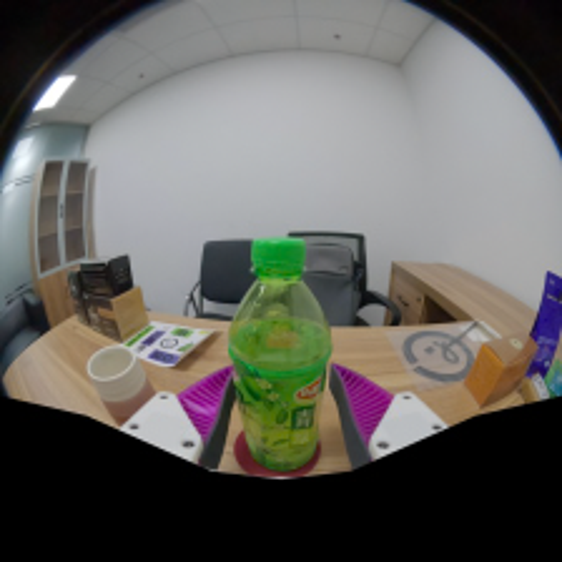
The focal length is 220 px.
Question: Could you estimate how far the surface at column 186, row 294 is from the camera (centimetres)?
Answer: 164.6 centimetres

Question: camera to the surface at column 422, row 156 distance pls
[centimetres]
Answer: 118.9 centimetres

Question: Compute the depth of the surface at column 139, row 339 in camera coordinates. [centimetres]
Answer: 36.4 centimetres

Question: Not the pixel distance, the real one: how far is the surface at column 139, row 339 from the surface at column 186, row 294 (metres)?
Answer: 1.368 metres

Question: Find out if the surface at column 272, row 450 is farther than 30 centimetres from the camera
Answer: no

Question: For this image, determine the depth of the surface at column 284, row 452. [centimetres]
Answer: 12.4 centimetres

